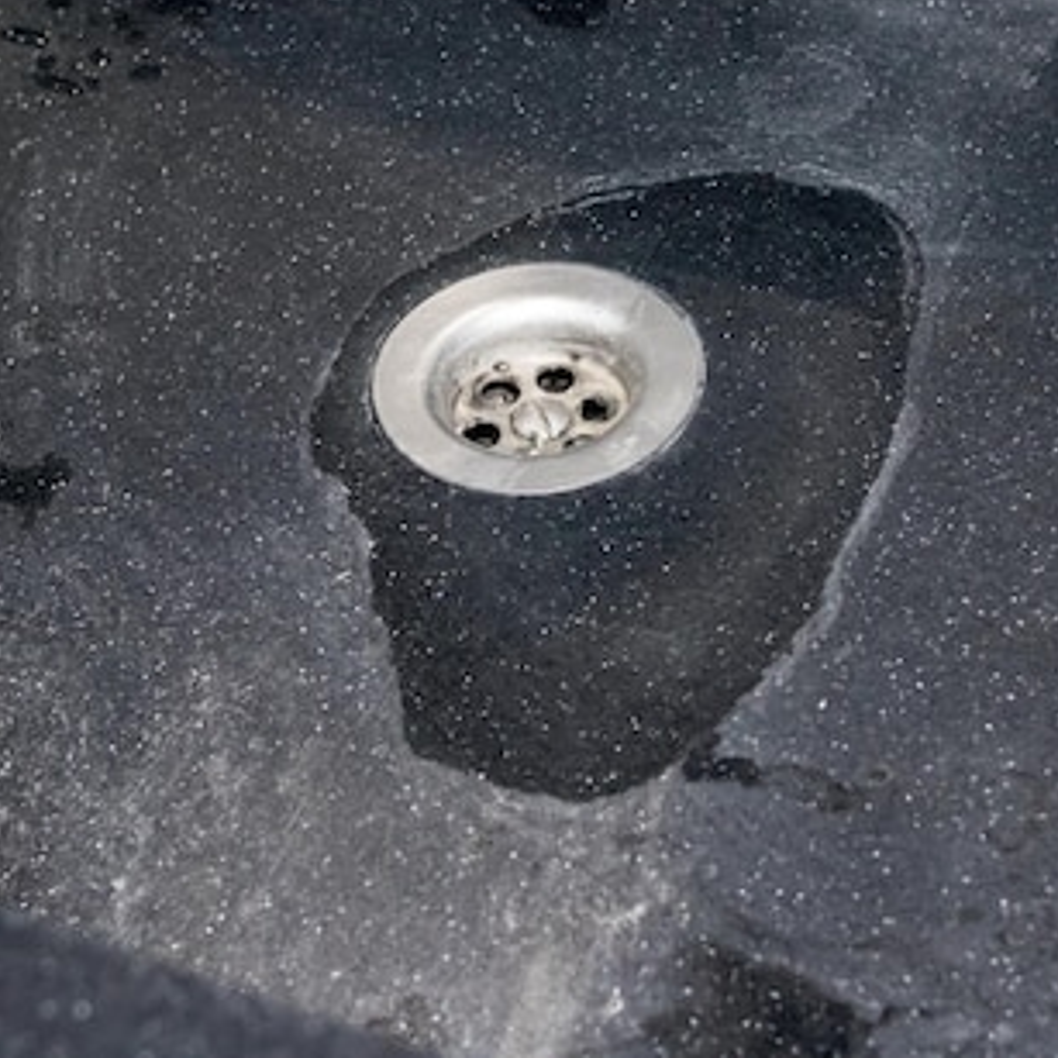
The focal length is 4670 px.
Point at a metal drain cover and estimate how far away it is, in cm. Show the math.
Position in the image: (539, 377)
Edge pixels: (370, 398), (704, 360)
Apparent size = sqrt((704 - 370)^2 + (398 - 360)^2) = 336 px
True size: about 7.0 cm
Depth = focal length * true size / apparent size = 4670 * 7.0 / 336 = 97.3 cm
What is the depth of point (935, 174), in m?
1.00
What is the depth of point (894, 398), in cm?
96.1
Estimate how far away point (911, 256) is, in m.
0.99
